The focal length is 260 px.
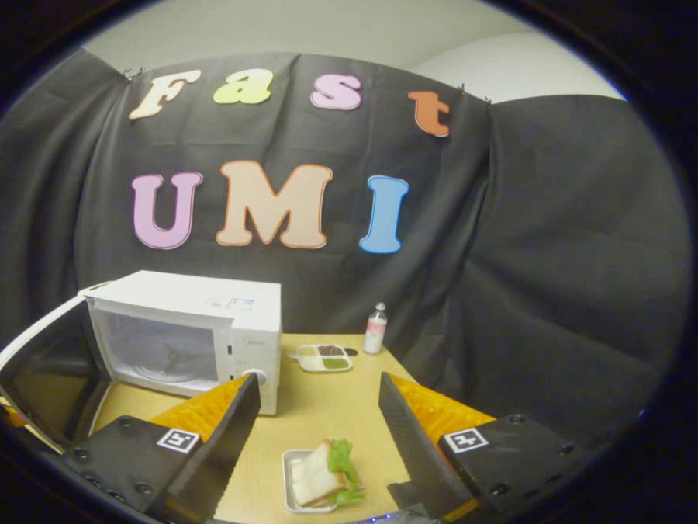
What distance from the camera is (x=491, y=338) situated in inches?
31.48

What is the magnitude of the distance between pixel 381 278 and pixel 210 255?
0.598 meters

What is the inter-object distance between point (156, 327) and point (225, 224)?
426mm

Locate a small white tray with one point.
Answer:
[288, 484]

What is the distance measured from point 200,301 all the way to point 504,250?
0.984 m

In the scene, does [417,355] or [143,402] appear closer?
[143,402]

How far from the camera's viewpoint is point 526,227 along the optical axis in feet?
2.427

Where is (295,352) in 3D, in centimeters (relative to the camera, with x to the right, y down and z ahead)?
(-15.7, 31.1, 69.3)

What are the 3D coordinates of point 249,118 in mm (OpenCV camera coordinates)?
(-327, -574, 678)

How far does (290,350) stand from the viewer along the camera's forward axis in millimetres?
710

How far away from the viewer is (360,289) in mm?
880

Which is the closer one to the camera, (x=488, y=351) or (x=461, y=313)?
(x=488, y=351)

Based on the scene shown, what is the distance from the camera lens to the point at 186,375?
406mm

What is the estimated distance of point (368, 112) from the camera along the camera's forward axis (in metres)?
0.773

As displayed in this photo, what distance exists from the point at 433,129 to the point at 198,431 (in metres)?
1.112

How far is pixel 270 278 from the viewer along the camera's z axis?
783mm

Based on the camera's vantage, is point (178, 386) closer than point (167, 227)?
Yes

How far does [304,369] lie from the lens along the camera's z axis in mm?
613
